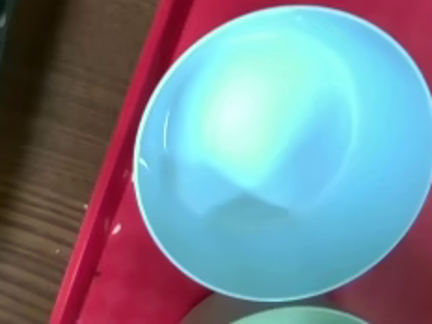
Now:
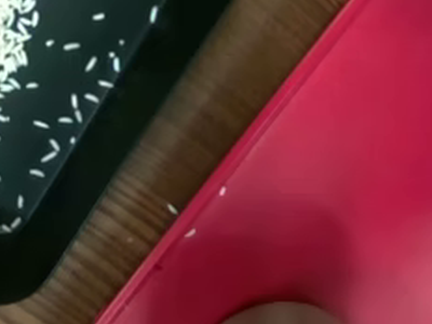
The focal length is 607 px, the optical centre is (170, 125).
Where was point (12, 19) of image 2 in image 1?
out of view
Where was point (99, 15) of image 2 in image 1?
out of view
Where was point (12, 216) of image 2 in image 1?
out of view
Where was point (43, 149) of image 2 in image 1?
out of view
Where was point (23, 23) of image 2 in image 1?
out of view
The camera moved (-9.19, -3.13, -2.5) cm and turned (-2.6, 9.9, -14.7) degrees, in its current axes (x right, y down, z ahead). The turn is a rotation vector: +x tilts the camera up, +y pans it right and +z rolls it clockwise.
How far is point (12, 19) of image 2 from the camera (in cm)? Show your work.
Match in image 1: out of view, so can't triangulate
Depth by eye ≈ 24.4 cm
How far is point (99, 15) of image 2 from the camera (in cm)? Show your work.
Match in image 1: out of view, so can't triangulate
Depth by eye ≈ 25.1 cm
